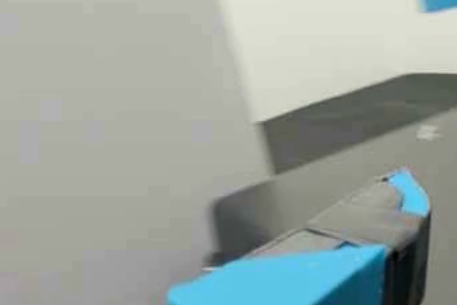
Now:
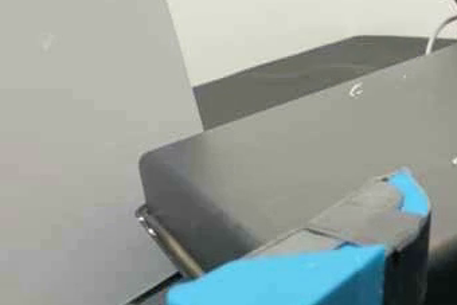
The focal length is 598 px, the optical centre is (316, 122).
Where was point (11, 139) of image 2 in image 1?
[84, 185]
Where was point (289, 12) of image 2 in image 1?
[342, 52]
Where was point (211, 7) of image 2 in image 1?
[265, 48]
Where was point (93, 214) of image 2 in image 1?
[161, 262]
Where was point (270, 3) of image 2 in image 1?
[323, 43]
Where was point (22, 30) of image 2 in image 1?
[97, 76]
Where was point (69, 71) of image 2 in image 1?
[141, 117]
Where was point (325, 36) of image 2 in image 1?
[378, 75]
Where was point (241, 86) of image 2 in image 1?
[295, 126]
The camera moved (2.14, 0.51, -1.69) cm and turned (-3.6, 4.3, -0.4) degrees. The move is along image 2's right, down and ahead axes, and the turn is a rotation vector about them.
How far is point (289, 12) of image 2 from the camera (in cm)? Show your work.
Same point in image 1: (342, 52)
Lens distortion: small
Without the rotation = (342, 52) rotated by (3.6, -4.3, 0.4) degrees = (298, 14)
Disparity in x = 298 − 289 = 9 px, too small to triangulate
Estimated depth ≈ 145.8 cm
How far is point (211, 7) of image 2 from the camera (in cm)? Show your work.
Same point in image 1: (265, 48)
Lens distortion: small
Without the rotation = (265, 48) rotated by (3.6, -4.3, 0.4) degrees = (219, 8)
Disparity in x = 219 − 211 = 8 px, too small to triangulate
Estimated depth ≈ 133.0 cm
